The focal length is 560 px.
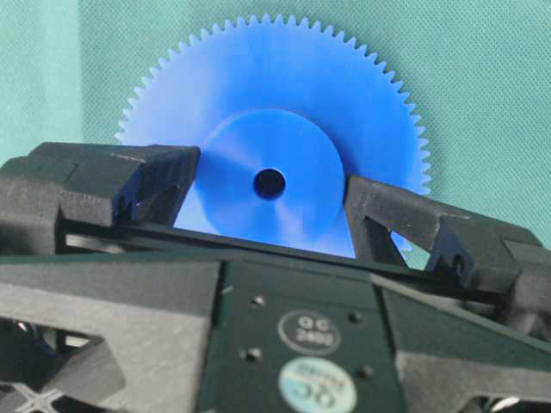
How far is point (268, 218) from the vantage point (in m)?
0.197

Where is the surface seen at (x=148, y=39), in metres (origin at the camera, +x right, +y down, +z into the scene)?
(-0.046, -0.066, 0.210)

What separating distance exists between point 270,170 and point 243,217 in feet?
0.065

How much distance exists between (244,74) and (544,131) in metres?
0.112

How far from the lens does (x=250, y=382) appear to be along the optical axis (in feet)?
0.251

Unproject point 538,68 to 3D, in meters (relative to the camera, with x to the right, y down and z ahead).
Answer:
(0.095, -0.052, 0.200)

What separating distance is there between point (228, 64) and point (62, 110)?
0.247ft

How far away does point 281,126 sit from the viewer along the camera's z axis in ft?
0.615

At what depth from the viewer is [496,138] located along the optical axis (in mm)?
208

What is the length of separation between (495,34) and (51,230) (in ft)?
0.539

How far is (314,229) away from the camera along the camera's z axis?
0.197 m

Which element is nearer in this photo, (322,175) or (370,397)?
(370,397)

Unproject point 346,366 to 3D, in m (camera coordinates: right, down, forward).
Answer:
(0.011, 0.022, 0.082)

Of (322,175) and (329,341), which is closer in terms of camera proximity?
(329,341)

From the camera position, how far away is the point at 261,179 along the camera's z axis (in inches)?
7.94

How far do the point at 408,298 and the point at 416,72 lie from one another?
12.5 cm

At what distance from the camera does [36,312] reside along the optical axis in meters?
0.090

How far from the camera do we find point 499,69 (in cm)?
20.1

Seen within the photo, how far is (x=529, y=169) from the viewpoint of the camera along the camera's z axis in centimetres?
21.0

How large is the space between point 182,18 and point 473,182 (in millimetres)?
125

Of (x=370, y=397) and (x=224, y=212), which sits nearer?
(x=370, y=397)
